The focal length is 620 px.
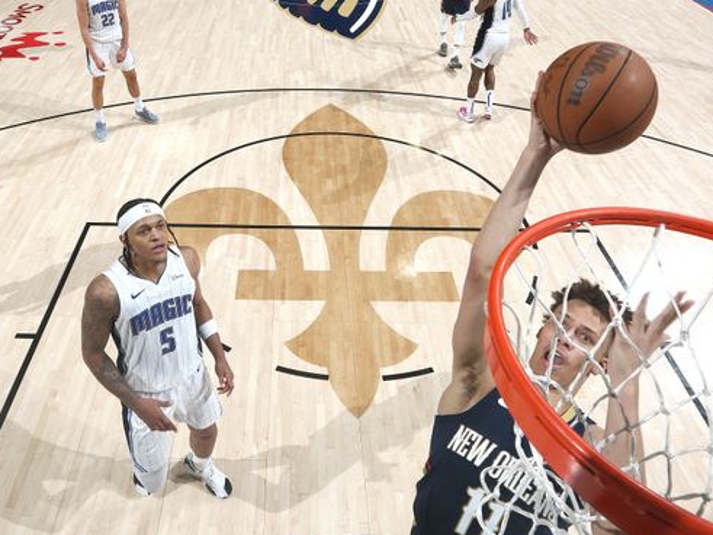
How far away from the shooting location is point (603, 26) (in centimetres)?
1027

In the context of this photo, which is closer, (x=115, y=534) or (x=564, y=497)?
(x=564, y=497)

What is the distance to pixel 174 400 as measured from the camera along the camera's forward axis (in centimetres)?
303

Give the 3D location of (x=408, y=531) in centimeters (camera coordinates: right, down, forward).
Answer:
(28, 142, 341)

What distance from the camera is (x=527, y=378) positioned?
164 cm

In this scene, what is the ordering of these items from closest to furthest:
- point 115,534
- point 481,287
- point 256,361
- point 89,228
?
point 481,287 < point 115,534 < point 256,361 < point 89,228

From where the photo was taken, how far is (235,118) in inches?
278

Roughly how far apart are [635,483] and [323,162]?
5342 millimetres

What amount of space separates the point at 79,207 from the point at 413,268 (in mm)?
3125

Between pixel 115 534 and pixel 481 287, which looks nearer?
pixel 481 287

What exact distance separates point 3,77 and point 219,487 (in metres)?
6.75

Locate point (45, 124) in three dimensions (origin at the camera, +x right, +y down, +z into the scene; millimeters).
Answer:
(-3526, -1624, 6782)

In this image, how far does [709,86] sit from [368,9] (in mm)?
5328

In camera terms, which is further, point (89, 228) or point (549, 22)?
point (549, 22)

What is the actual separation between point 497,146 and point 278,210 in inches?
106

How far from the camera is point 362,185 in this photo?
611cm

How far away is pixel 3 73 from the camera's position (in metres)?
7.79

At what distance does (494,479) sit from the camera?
2082mm

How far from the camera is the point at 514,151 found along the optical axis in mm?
6768

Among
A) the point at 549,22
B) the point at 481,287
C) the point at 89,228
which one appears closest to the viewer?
the point at 481,287

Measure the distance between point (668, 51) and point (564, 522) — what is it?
9.37 metres

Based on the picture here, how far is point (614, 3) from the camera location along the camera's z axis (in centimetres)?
1137

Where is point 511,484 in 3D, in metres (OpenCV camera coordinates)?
(0.50, 0.71, 2.07)
